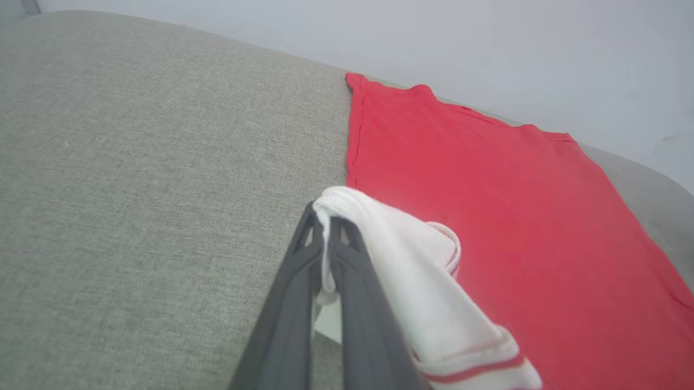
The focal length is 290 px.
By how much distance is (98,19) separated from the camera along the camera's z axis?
30.9 centimetres

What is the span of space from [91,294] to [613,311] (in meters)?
0.346

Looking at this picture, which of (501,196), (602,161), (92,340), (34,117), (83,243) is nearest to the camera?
(92,340)

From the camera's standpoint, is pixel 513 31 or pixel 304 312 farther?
pixel 513 31

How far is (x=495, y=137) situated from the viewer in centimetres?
35.2

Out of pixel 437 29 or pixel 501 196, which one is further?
pixel 437 29

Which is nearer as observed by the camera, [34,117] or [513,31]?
[34,117]

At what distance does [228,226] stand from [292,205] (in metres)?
0.044

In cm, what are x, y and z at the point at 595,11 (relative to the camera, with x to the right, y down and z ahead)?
(43.0, -31.8, 46.9)

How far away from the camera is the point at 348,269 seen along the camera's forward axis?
0.242ft

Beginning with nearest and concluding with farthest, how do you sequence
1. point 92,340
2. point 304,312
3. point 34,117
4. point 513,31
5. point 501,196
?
point 304,312 → point 92,340 → point 34,117 → point 501,196 → point 513,31

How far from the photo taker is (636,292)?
238 mm

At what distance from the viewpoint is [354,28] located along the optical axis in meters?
0.498

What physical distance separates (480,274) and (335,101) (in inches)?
8.53

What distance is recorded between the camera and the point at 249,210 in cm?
18.6

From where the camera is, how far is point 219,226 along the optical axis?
17.3 cm

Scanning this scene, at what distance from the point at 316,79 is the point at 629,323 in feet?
1.218

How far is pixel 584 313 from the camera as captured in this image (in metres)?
0.210

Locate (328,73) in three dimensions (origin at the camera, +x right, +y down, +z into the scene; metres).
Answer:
(-0.024, -0.157, 0.363)

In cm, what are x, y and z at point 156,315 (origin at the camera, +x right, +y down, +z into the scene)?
(-9.3, 5.9, 13.6)

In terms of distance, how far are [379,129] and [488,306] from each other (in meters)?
0.182

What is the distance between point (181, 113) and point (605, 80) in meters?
0.752

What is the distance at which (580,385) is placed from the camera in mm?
174
